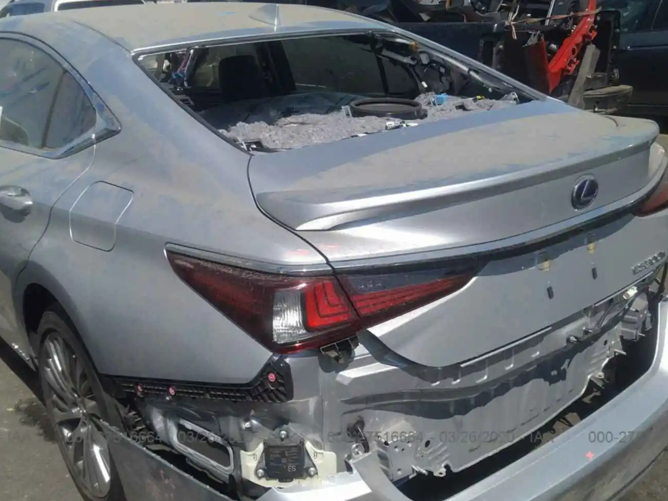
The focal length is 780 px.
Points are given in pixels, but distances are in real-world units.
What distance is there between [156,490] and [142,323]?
480mm

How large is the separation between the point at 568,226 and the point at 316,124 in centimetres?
123

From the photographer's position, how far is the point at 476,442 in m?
2.16

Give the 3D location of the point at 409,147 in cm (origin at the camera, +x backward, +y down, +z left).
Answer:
(-226, -30, -22)

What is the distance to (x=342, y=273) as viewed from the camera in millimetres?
1821

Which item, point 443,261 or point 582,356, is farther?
point 582,356

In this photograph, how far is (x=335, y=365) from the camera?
1.84 m

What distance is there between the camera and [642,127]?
2.69m

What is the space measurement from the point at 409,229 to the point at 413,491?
2.76ft

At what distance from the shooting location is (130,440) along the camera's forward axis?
2255 millimetres

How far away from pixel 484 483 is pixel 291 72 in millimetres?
2611

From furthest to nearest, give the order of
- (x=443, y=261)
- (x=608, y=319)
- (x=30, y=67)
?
(x=30, y=67)
(x=608, y=319)
(x=443, y=261)

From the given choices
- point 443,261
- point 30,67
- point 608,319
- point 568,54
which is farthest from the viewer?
point 568,54

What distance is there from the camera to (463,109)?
11.0ft

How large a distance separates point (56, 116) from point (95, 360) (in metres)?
0.98

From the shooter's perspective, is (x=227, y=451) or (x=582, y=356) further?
(x=582, y=356)

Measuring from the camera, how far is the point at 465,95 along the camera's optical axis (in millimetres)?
3847

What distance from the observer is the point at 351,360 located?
1.85 meters

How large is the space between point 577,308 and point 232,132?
1434 millimetres

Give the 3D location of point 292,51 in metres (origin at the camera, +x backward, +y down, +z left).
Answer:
(-4.07, -1.04, 0.22)

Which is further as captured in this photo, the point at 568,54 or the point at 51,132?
the point at 568,54

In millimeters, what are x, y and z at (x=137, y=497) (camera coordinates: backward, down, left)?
(-2306, 731, 583)

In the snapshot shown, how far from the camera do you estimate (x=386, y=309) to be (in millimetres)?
1858
